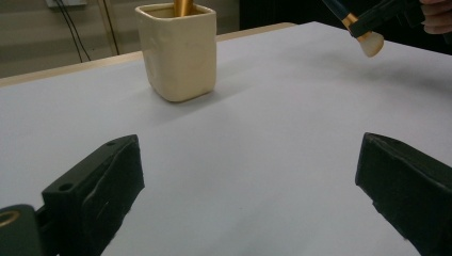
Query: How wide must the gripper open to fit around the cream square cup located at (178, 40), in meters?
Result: That'd be about 0.09m.
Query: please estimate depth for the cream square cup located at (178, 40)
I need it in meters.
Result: About 0.26m from the camera.
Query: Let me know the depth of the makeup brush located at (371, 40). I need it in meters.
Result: Somewhere near 0.35m.
